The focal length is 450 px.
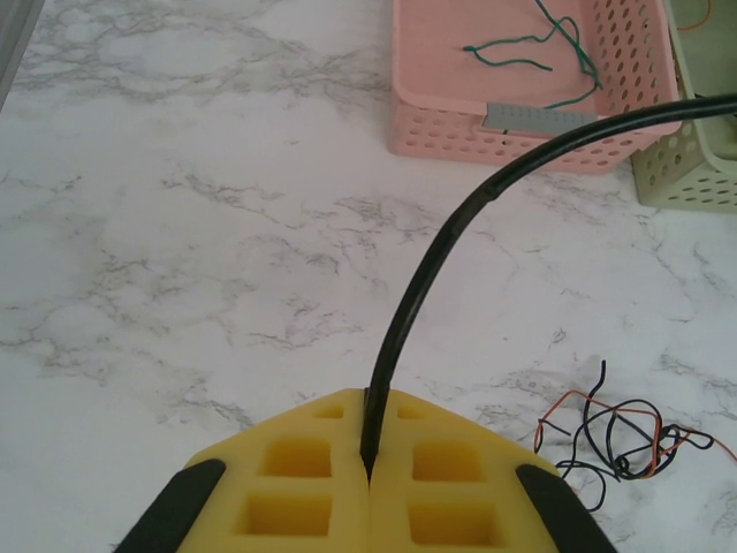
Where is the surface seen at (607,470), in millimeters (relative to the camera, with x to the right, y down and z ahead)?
(171, 138, 316)

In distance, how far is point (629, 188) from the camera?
0.393 meters

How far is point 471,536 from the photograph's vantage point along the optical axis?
60mm

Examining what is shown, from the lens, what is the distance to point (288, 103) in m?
0.392

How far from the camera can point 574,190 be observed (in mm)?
387

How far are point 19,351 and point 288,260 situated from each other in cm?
19.6

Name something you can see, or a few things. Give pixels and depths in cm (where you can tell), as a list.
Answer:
- pink basket (461, 137): 34.6 cm
- grey label strip (541, 118): 30.8 cm
- green cable (575, 45)
- black cable (427, 264)

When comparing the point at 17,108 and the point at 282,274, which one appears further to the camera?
the point at 17,108

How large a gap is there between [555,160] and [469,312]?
150mm

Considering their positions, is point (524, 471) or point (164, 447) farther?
point (164, 447)

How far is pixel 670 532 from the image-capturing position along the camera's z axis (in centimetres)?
30.5

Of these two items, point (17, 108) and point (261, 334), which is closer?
point (261, 334)

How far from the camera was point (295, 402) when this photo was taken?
31.3 cm

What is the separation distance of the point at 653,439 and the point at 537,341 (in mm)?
105

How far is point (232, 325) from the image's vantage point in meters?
0.326

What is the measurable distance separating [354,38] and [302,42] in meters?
0.049

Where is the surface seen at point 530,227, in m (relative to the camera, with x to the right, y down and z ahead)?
(0.136, -0.040, 0.372)

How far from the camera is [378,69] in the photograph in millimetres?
412
